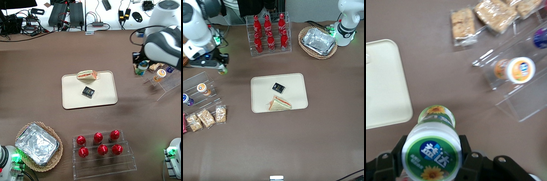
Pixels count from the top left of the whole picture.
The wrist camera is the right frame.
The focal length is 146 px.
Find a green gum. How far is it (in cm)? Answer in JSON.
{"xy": [432, 153], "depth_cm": 12.1}
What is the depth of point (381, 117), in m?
0.481
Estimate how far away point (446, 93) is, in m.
0.476
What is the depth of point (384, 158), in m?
0.102
